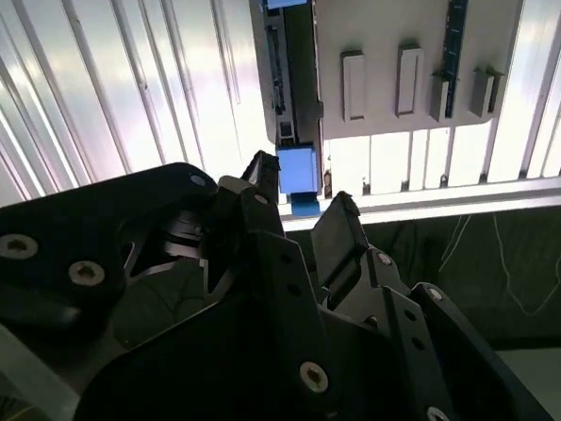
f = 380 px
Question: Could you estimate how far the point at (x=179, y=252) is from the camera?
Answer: Around 10.7 centimeters.

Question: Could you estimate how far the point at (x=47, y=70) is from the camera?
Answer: Around 32.5 centimeters.

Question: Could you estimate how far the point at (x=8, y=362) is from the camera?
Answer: Around 6.1 centimeters.

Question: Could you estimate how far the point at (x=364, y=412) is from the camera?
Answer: Around 7.0 centimeters.

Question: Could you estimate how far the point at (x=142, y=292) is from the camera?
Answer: Around 158.6 centimeters.

